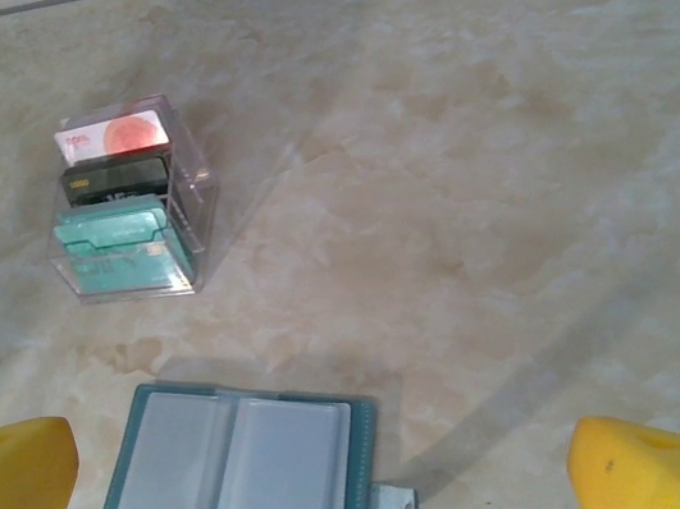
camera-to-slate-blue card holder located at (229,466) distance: 11.0in
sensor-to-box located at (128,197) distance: 13.2in
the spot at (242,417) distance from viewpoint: 11.5in
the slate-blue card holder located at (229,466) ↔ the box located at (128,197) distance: 7.3in
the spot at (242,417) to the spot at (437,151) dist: 8.4in
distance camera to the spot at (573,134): 12.7in
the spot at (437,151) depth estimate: 13.7in
